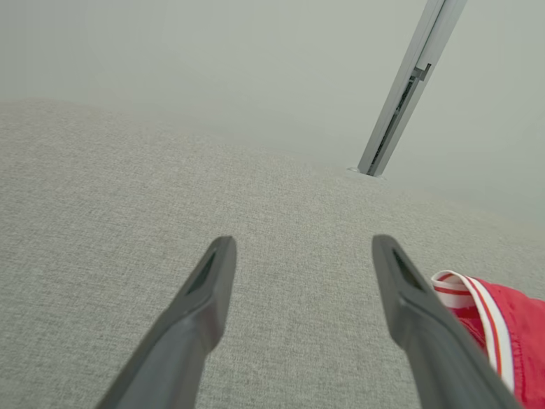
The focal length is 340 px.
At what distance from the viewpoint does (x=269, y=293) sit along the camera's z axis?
0.23 m

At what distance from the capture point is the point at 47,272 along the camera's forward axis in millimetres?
210

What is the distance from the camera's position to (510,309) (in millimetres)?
212

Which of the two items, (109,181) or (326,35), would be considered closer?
(109,181)

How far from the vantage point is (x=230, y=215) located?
0.970 feet

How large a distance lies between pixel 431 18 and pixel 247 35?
0.37 m

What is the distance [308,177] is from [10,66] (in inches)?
29.15

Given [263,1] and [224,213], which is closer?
[224,213]

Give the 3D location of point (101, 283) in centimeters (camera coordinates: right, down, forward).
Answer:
(-10.1, 4.7, 21.2)

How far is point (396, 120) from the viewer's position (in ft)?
2.56

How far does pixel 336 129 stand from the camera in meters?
0.79

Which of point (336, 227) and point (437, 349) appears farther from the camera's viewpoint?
point (336, 227)

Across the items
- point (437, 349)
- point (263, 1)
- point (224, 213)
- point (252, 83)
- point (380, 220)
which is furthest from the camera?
point (252, 83)

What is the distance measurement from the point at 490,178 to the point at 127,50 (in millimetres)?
890

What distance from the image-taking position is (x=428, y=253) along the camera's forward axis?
317 mm

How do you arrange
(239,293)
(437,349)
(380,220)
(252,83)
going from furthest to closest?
(252,83)
(380,220)
(239,293)
(437,349)

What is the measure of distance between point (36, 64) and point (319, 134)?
24.15 inches

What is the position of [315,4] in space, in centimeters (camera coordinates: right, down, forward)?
(8.3, -38.3, 66.7)

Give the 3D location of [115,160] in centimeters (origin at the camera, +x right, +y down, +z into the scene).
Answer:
(-14.6, -4.1, 33.8)

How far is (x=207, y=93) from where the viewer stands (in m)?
0.77

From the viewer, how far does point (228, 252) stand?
0.10 meters

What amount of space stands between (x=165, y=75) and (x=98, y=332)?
680mm

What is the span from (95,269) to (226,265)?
0.16 meters
